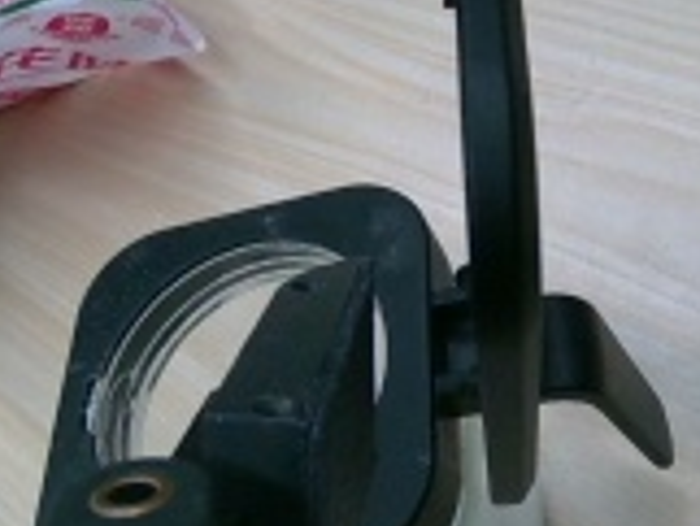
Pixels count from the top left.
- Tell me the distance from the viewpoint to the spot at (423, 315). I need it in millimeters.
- Approximately 160 millimeters
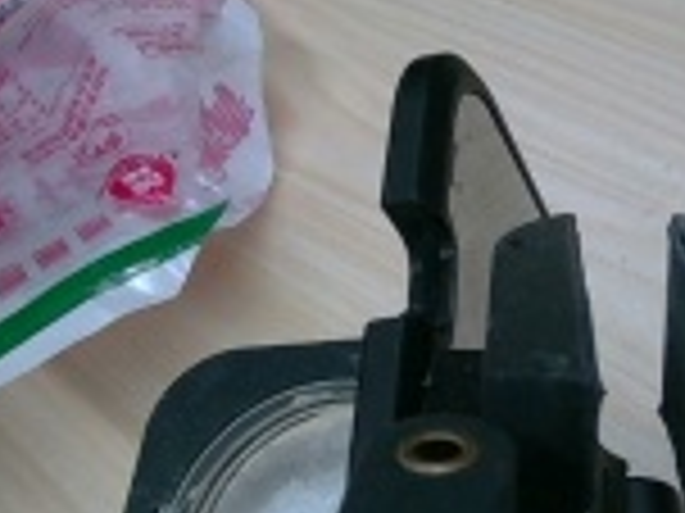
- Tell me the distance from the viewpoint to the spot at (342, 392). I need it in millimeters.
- Approximately 192 millimeters
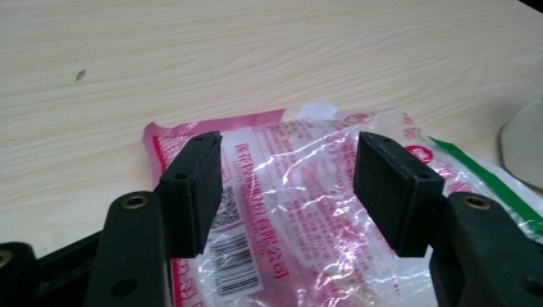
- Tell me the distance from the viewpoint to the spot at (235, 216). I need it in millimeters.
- Approximately 162 millimeters
